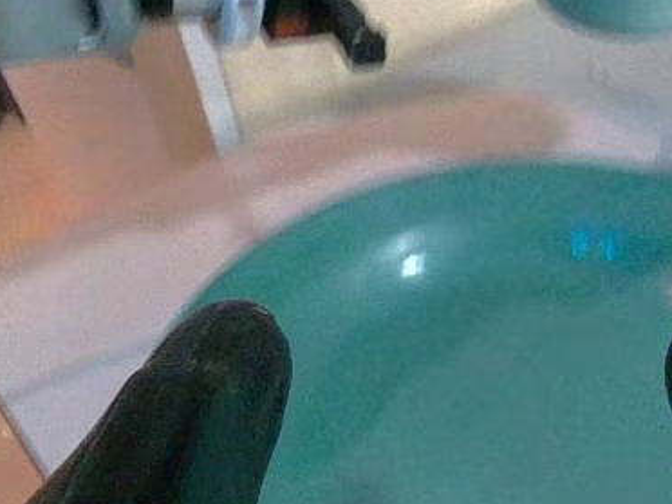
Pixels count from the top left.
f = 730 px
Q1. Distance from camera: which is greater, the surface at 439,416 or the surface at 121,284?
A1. The surface at 121,284.

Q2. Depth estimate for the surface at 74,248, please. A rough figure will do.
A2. 14 inches.

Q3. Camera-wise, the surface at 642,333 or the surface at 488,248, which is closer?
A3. The surface at 642,333.

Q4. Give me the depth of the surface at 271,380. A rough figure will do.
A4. 4 inches.

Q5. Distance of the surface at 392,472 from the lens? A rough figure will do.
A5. 8 inches.

